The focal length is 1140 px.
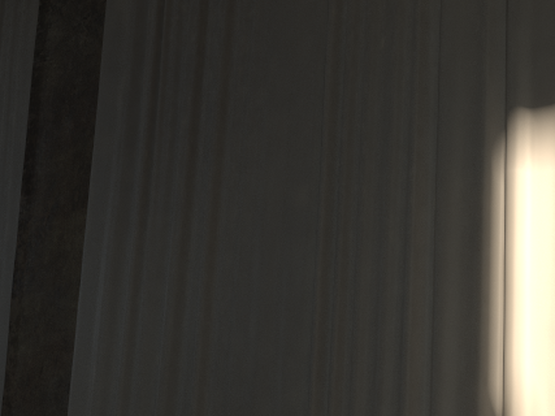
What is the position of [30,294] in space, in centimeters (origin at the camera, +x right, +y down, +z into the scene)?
(-231, 82, 1083)

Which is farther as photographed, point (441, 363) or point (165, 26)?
point (165, 26)

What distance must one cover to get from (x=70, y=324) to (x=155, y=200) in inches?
57.4

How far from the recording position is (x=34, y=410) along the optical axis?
33.9 feet

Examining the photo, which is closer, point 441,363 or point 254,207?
point 441,363

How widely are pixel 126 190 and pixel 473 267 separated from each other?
3.64 meters

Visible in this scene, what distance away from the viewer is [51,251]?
35.5 ft

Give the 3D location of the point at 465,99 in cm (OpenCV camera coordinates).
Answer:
(135, -76, 831)

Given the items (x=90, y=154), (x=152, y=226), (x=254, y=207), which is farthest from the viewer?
(x=90, y=154)

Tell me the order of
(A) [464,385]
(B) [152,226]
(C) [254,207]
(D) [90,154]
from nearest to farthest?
(A) [464,385] → (C) [254,207] → (B) [152,226] → (D) [90,154]

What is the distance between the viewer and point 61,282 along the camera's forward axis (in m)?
10.6

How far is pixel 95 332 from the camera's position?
9.90 meters

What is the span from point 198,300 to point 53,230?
7.42 ft

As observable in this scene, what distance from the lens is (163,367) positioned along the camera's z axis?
30.3ft

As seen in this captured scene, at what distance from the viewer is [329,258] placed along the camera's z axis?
8.64 meters

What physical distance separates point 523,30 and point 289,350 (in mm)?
2837

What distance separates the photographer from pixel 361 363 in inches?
321

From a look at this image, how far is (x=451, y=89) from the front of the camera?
8373 millimetres

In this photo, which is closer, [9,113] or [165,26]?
[165,26]

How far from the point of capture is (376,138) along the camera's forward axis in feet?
28.6

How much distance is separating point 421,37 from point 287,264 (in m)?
1.95

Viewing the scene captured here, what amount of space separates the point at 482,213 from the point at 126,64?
4089 mm

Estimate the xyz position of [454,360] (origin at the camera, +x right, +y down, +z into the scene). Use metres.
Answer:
(1.20, 1.03, 7.69)
